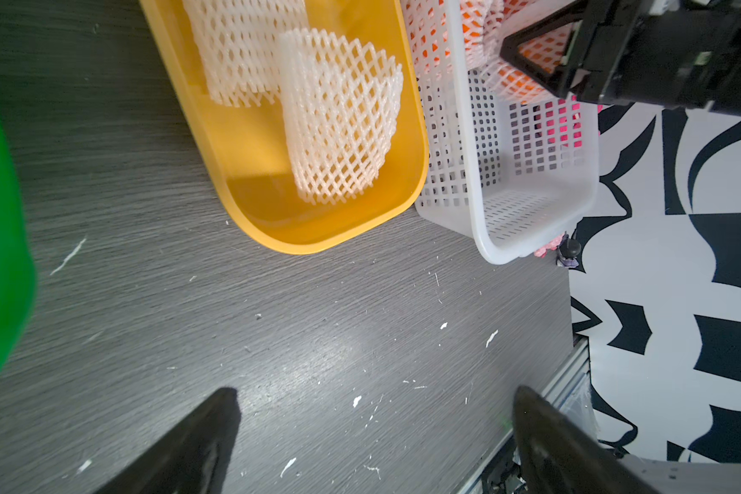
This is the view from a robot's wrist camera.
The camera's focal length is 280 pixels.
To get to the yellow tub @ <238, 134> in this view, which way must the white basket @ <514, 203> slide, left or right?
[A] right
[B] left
B
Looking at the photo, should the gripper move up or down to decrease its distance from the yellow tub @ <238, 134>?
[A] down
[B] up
B
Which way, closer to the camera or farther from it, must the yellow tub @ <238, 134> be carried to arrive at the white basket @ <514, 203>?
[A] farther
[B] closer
A
